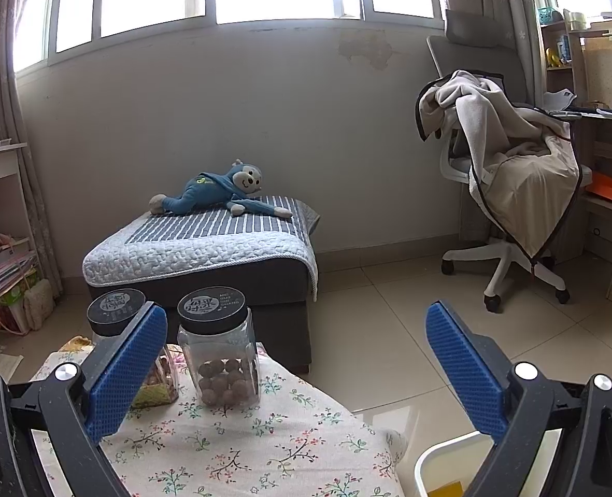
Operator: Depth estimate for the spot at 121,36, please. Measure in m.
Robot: About 0.906m
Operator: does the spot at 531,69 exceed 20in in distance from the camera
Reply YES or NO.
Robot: YES
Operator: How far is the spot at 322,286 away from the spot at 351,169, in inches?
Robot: About 19.0in
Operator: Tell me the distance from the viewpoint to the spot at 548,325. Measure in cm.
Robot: About 83.1cm
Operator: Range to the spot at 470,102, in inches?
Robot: About 31.2in
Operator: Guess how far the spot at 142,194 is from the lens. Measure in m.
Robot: About 1.151m
